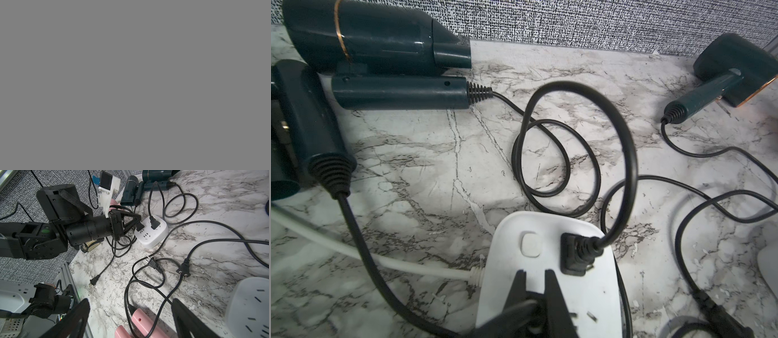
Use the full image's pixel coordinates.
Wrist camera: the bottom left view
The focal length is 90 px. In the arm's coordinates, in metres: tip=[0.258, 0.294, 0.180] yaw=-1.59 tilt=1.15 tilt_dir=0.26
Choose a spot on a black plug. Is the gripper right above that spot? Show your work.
Black plug: at (140, 227)
Spot straight below the gripper: (170, 314)
Offset right in the image: about -0.031 m
Offset up in the image: about 0.223 m
Image right, in the arm's axes = (cos(yaw), sin(yaw)) = (cos(-1.59), sin(-1.59)) = (-0.019, -1.000)
Image up, in the arm's axes = (-sin(yaw), cos(yaw)) = (1.000, -0.019)
Move = offset right * image right + offset up * image up = -0.031 * (-0.019, -1.000) + 0.223 * (1.000, -0.019) = (0.224, 0.027) m
Target = tip + move = (0.258, 0.294) + (0.224, 0.027) = (0.482, 0.321) m
Distance to move = sqrt(0.224^2 + 0.027^2) = 0.226 m
Lined up (within 0.02 m)? 0.226 >= 0.02, so no
